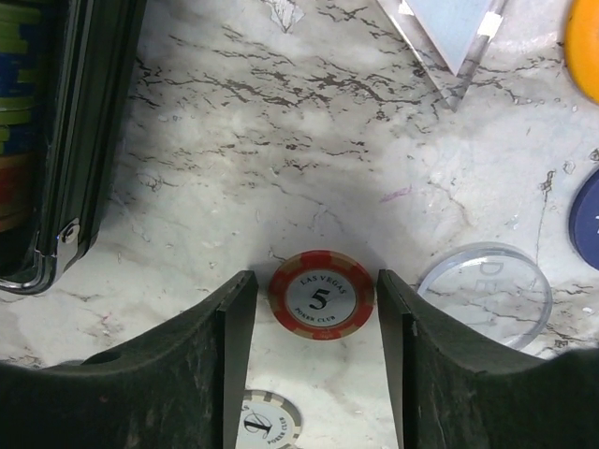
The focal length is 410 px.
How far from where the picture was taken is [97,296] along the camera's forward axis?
165 millimetres

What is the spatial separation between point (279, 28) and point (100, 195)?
0.074 metres

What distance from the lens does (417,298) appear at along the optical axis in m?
0.110

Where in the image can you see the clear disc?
(485, 292)

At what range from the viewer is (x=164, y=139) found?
134mm

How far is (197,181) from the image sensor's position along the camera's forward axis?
0.139m

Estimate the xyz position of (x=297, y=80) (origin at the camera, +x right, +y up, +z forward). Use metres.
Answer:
(0.000, 0.043, 0.122)

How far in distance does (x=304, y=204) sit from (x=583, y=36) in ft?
0.312

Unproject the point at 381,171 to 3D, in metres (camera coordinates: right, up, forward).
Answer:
(0.027, 0.017, 0.131)

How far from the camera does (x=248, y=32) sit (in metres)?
0.117

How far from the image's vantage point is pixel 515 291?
0.471 ft

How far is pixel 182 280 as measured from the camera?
158mm

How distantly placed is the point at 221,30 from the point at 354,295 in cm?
9.8

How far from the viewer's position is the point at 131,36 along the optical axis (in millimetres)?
107

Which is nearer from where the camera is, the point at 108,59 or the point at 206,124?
the point at 108,59

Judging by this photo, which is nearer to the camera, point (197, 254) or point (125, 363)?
point (125, 363)

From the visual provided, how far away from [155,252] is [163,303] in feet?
0.077

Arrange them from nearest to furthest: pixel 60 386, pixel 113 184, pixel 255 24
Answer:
pixel 60 386 < pixel 255 24 < pixel 113 184
